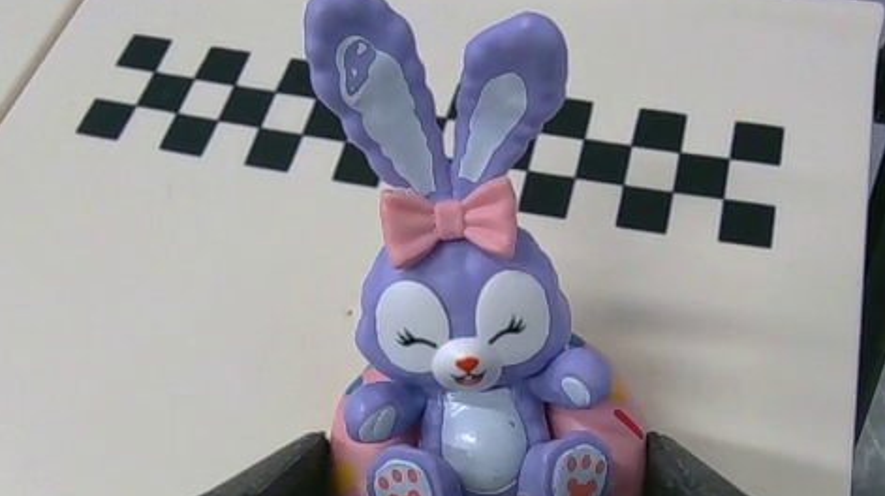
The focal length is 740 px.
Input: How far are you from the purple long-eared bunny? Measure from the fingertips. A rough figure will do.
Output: The purple long-eared bunny is located 4 cm from the end effector's fingertips.
